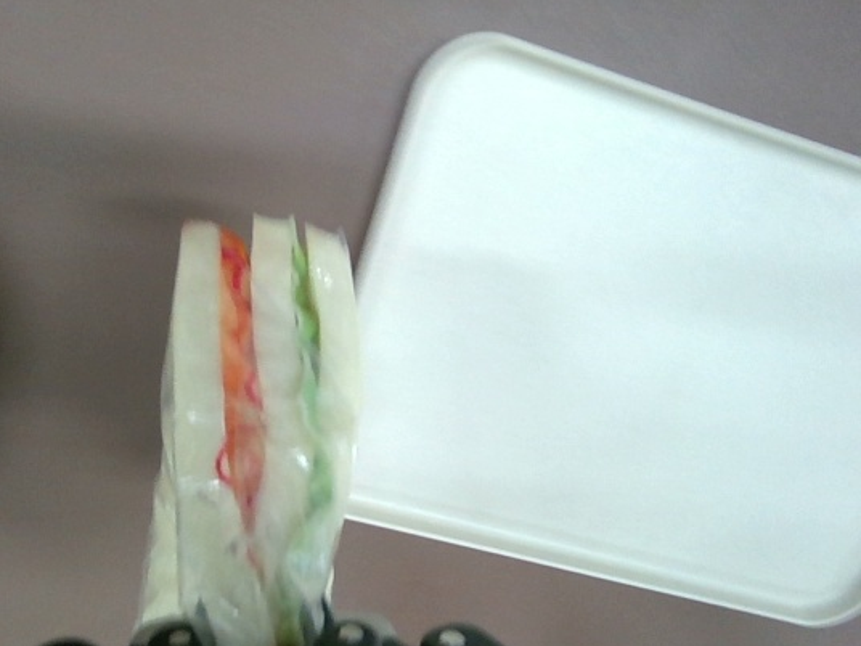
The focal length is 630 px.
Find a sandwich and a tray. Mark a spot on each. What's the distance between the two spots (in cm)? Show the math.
Sandwich: at (254, 445), depth ~ 14.7 cm
Tray: at (604, 331), depth ~ 33.9 cm
Offset in the image plane ~ 16.5 cm
Depth offset = 33.9 - 14.7 = 19.2 cm
Distance = sqrt(offset in the image plane**2 + depth offset**2) = sqrt(16.5**2 + 19.2**2) = 25.3 cm
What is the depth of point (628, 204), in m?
0.315
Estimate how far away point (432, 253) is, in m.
0.321
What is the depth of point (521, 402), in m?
0.353
